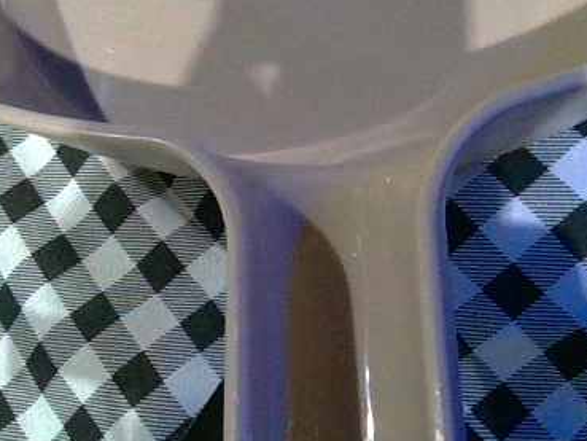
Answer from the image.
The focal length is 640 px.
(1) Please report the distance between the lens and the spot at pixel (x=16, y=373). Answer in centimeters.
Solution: 15.8 cm
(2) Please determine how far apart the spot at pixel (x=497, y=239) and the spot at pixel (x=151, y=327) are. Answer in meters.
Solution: 0.084 m
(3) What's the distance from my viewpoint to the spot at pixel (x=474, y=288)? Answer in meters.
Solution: 0.145 m
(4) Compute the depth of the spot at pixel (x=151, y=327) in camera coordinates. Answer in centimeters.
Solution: 15.2 cm
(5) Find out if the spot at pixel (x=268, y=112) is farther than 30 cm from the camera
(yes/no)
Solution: No
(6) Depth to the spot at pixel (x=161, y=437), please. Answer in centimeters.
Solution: 14.5 cm
